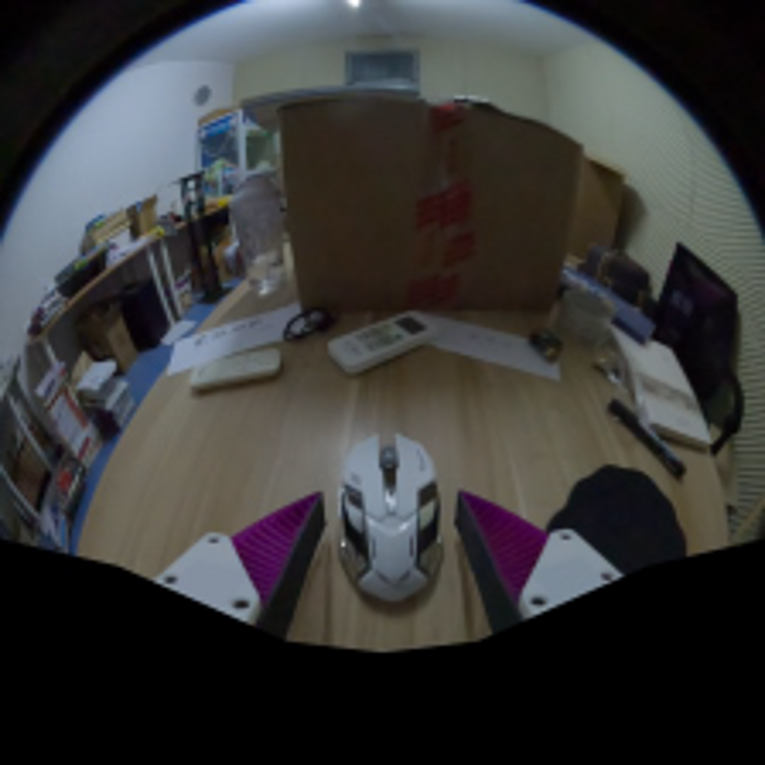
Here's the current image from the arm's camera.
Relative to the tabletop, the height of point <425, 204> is 158 mm.
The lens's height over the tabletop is 212 mm.
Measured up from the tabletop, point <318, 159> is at 224 mm.
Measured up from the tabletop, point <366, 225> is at 130 mm.
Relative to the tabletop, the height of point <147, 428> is 0 mm.
